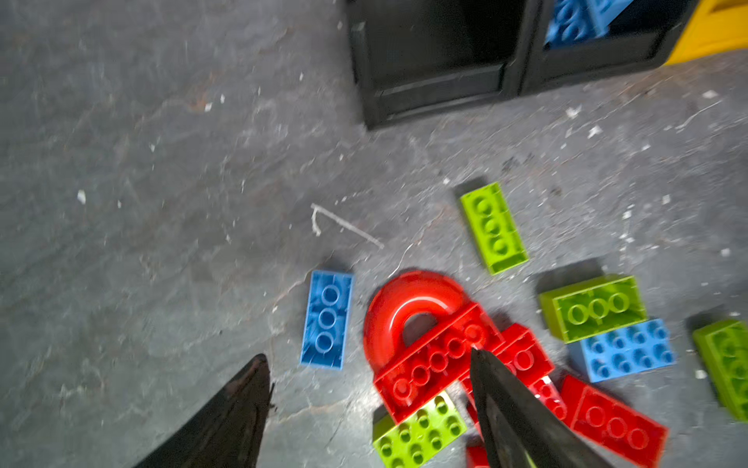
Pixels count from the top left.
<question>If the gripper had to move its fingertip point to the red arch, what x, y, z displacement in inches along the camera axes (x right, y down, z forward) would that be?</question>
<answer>(1.5, 0.0, 4.4)</answer>
